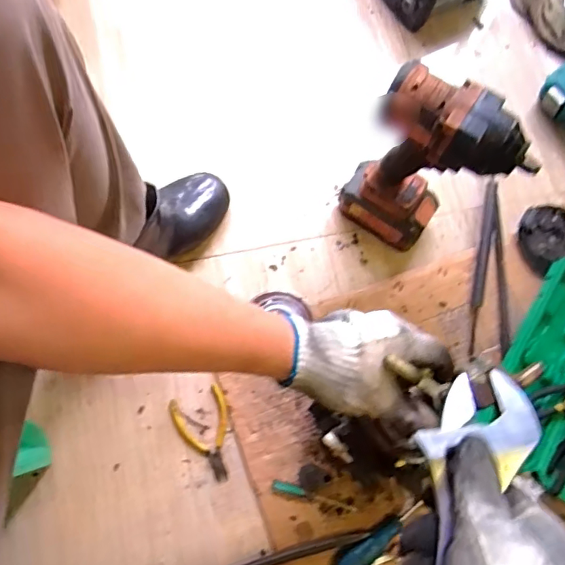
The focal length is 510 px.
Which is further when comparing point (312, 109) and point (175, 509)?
point (312, 109)

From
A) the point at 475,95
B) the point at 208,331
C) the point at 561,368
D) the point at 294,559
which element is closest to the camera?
the point at 208,331

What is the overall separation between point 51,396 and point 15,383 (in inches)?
13.99

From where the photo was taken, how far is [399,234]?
71.5cm

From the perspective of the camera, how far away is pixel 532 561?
242mm

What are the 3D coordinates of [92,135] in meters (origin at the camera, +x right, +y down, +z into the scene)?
(-0.145, -0.113, 0.388)

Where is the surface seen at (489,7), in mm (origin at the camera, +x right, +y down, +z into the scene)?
(377, -499, 919)

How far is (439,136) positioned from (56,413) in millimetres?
584

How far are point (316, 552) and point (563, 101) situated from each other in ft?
2.502

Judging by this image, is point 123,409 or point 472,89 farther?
point 123,409

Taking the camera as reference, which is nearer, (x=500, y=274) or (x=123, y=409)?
(x=123, y=409)

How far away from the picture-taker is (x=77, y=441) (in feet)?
2.151

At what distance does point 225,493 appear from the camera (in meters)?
0.644

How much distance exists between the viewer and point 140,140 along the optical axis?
142.9cm

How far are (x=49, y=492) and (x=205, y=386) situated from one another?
233 millimetres

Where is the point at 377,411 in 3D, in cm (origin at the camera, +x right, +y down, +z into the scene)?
(7.0, 9.6, 37.6)

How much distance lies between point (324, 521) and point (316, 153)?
42.15 inches

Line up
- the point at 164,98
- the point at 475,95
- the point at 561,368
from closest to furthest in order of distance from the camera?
the point at 475,95, the point at 561,368, the point at 164,98

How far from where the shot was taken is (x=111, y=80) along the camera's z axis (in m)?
1.300

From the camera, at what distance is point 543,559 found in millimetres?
243

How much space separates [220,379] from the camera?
0.679 metres

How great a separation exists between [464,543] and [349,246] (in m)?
0.533

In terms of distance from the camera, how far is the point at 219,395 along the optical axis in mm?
675
